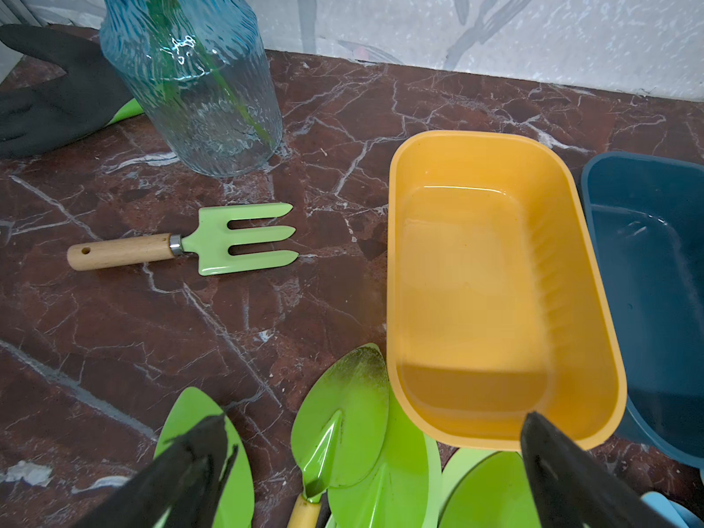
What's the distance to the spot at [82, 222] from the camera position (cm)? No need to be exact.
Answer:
31 centimetres
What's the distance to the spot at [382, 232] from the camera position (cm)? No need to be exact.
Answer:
31 centimetres
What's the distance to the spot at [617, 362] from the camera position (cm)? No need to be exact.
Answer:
19 centimetres
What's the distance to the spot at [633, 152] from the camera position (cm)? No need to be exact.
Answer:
36 centimetres
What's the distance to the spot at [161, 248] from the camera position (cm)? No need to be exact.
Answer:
28 centimetres
